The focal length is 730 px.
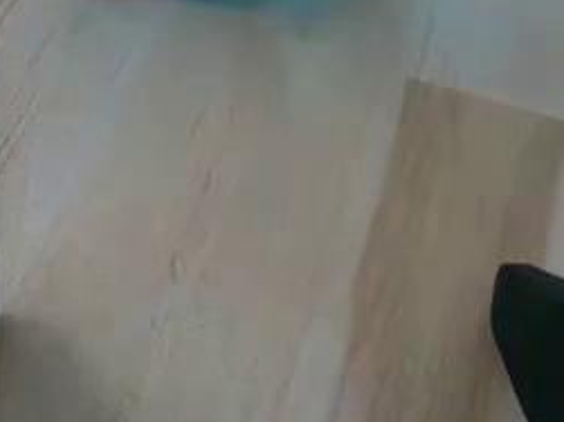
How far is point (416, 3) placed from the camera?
0.162 m

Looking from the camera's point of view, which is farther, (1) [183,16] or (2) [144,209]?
(1) [183,16]

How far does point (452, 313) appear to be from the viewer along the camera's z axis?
4.81 inches

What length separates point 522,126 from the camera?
0.146m

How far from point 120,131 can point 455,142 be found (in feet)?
0.207

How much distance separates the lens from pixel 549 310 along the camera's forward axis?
0.324 ft

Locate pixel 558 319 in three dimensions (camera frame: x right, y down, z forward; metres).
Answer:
(0.034, 0.014, 0.097)

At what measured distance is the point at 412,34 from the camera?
0.513 feet

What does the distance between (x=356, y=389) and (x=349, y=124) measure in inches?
2.03

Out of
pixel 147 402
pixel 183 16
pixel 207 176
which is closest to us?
pixel 147 402

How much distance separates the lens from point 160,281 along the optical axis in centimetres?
11.8

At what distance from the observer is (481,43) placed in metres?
0.158

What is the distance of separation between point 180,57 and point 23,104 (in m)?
0.033

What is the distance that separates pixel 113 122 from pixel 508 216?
0.073 metres

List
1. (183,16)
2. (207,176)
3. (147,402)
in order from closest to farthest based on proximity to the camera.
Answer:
1. (147,402)
2. (207,176)
3. (183,16)

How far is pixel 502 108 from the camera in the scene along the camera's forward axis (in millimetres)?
148

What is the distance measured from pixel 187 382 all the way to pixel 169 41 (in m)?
0.072

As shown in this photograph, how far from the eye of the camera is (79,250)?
0.119 m

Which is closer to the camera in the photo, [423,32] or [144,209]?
[144,209]

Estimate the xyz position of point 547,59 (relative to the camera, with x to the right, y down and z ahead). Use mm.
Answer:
(55, -32, 157)

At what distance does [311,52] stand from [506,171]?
0.146 feet

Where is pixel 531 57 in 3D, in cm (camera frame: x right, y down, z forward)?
(5.1, -3.2, 15.7)
